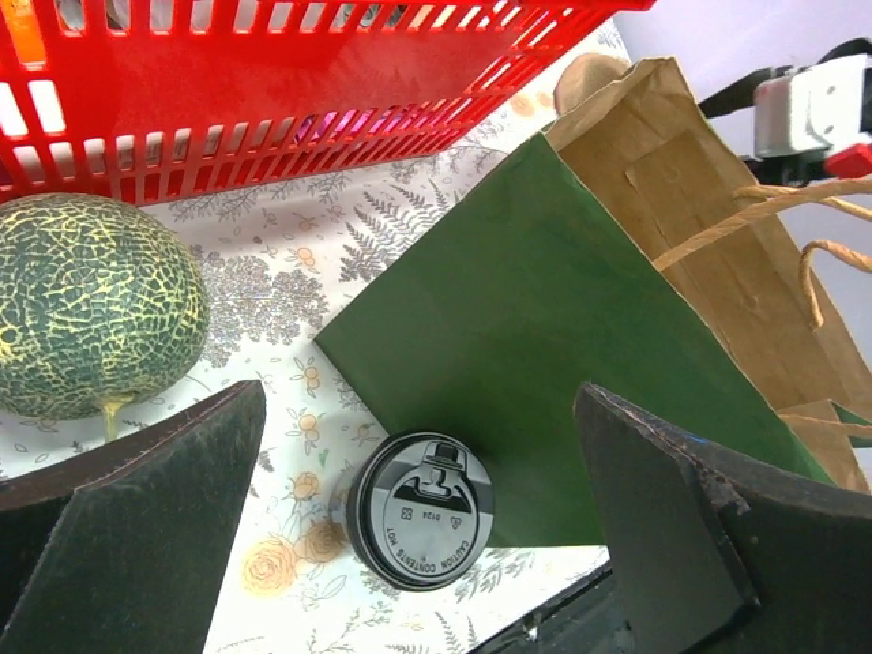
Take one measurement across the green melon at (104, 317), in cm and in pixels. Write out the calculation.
True size ≈ 10.8 cm
Edge pixels: (104, 198), (104, 414)
Size in pixels = 414 − 198 = 216 px
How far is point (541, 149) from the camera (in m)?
0.177
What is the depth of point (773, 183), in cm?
33.1
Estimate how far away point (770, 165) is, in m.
0.326
